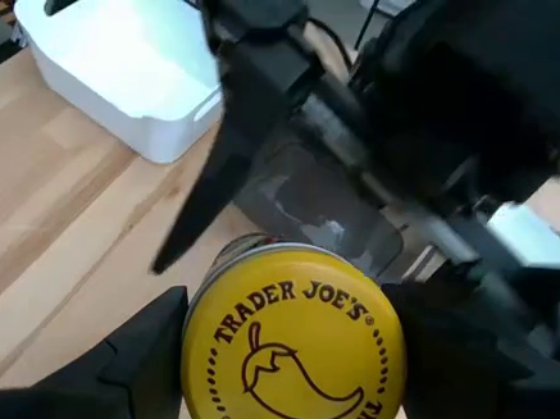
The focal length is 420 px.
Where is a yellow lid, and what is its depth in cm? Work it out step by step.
Position in the image: (294, 364)
Edge pixels: (183, 355), (403, 353)
Apparent span = √((403 - 183)² + (355 - 353)²) = 220 px
Physical span ≈ 4.4 cm
Depth = focal length × physical span / apparent span = 420 × 4.4 / 220 = 8.4 cm
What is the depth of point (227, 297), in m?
0.08
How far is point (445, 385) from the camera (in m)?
0.07
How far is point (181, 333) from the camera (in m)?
0.09
